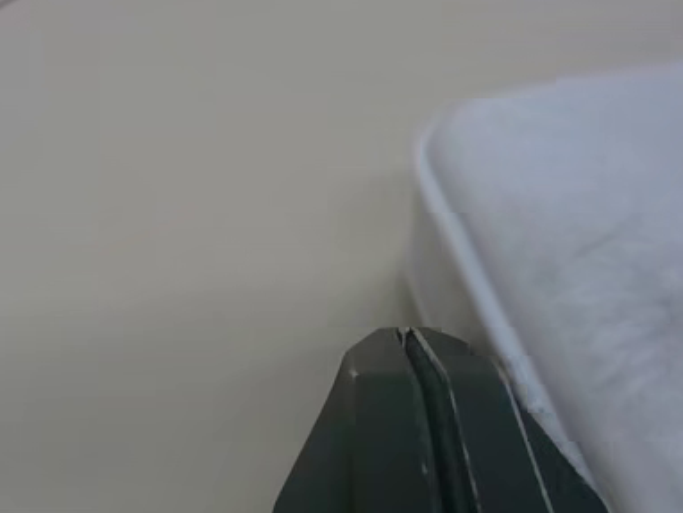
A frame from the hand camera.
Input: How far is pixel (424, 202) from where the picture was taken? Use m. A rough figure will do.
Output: 0.11 m
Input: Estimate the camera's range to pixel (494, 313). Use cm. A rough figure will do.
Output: 8 cm
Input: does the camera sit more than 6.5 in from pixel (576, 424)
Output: No
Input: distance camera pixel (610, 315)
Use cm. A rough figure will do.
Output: 8 cm
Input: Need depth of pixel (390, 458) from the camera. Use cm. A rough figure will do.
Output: 6 cm
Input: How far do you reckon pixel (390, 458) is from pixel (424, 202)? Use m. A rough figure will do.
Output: 0.05 m
